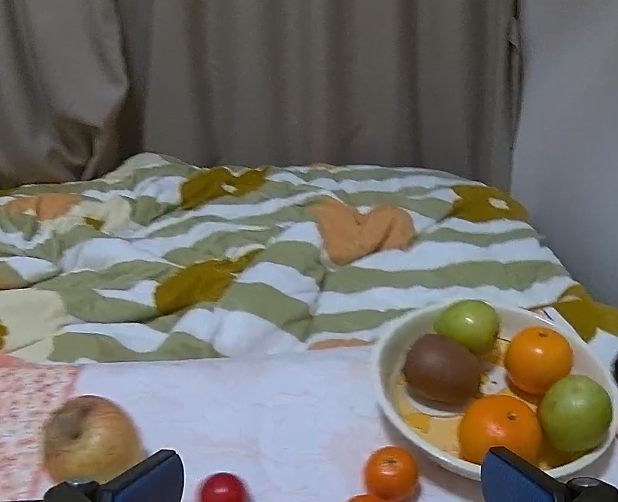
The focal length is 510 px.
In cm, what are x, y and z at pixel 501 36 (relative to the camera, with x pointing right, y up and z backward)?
(52.0, 62.1, -126.4)

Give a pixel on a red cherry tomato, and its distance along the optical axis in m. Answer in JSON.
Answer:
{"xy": [224, 494], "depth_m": 0.282}

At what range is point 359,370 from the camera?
16.26 inches

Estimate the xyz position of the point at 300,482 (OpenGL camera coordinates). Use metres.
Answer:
(-0.007, -0.154, -0.314)

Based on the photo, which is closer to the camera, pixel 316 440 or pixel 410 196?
pixel 316 440

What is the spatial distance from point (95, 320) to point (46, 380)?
39.5 cm

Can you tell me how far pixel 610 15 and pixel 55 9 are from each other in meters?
1.32

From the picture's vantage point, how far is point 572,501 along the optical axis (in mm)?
82

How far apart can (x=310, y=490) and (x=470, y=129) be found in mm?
1393

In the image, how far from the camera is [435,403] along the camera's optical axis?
1.211 ft

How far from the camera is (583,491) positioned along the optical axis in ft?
0.28

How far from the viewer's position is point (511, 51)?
1258mm

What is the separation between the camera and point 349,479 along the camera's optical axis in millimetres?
316

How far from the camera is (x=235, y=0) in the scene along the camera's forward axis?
4.197ft

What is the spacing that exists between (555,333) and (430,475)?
158mm

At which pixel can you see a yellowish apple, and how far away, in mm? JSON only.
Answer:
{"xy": [88, 436], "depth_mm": 279}

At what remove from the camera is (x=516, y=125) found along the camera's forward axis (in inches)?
53.33

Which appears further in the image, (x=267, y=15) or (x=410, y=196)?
(x=267, y=15)

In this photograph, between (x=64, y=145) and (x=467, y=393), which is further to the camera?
(x=64, y=145)
